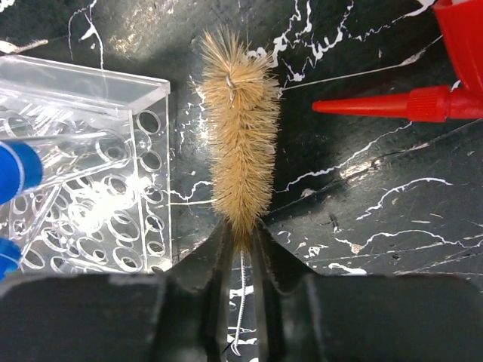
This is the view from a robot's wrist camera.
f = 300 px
I'd like the real length of the tan bristle brush, please. Answer in m. Digits only.
Answer:
0.093
What is the distance between the camera and the tan bristle brush in m? Digits only.
Answer:
0.110
